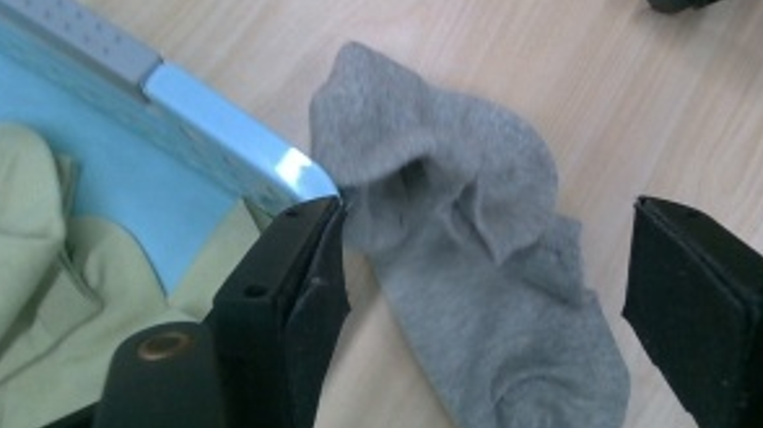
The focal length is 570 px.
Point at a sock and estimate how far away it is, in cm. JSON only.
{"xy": [473, 268], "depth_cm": 22.3}
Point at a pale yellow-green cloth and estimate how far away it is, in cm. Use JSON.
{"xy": [1, 281], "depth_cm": 18.7}
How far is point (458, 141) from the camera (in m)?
0.221
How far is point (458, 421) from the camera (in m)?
0.211
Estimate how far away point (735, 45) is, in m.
0.273
